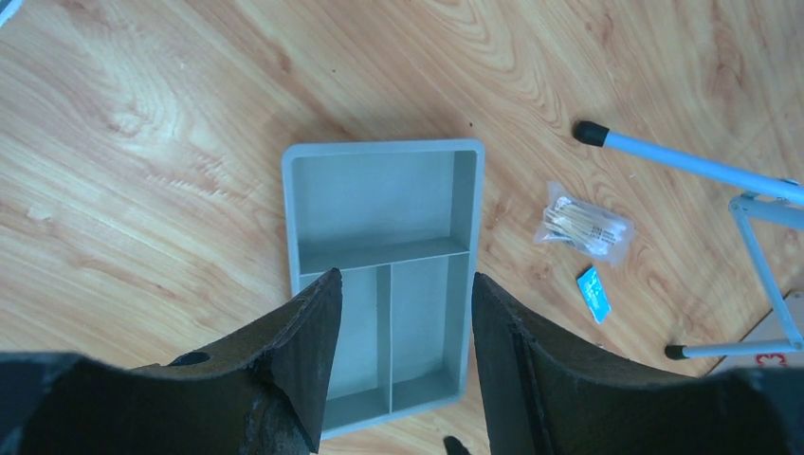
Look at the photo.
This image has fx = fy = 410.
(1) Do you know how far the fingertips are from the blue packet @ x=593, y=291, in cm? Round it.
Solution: around 35 cm
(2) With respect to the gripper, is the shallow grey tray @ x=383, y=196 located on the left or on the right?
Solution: left
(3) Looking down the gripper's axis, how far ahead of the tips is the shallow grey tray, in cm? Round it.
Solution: around 14 cm
